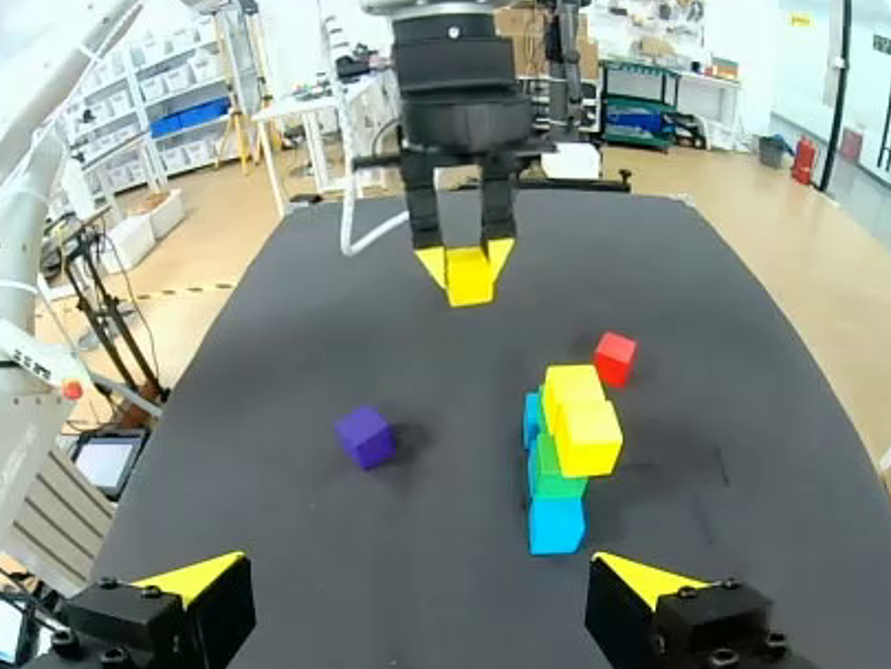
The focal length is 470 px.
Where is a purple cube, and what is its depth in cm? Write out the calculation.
Position in the image: (366, 434)
Edge pixels: (352, 412), (381, 461)
Apparent size = √((381 - 352)² + (461 - 412)²) = 57 px
Real size ≈ 4.2 cm
Depth = focal length × real size / apparent size = 470 × 4.2 / 57 = 34.6 cm
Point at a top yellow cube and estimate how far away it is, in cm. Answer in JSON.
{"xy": [566, 381], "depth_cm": 26.6}
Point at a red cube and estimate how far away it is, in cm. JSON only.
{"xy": [614, 353], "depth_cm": 37.2}
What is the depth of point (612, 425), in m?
0.241
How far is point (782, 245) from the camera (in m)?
2.055
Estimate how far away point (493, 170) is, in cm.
28.5
